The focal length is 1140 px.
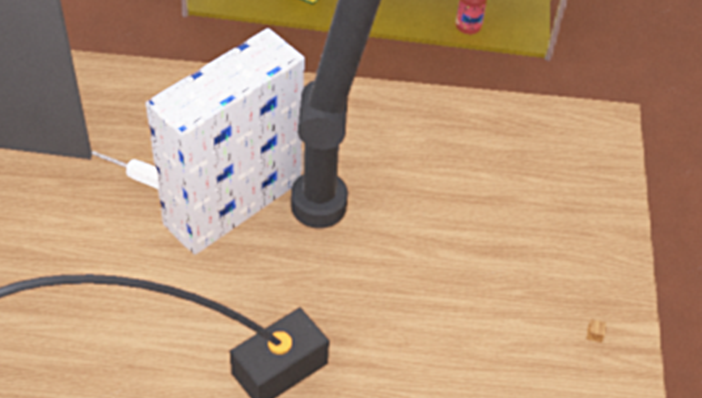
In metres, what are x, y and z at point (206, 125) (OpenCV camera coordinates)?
(-0.151, -0.076, 1.189)

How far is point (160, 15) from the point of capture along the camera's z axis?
266.2 cm

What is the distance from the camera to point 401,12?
2691 mm

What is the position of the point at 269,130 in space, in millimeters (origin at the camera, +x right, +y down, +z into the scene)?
(-92, -77, 1285)

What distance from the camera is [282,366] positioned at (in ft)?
3.908

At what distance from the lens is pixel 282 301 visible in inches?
51.41

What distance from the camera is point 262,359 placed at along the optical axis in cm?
119.5

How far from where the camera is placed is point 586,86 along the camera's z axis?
2.592 meters

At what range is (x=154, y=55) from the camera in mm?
2582

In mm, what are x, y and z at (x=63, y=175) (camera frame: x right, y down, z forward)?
(-353, -29, 1402)

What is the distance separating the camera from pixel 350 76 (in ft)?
3.890

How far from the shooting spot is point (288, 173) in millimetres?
1379
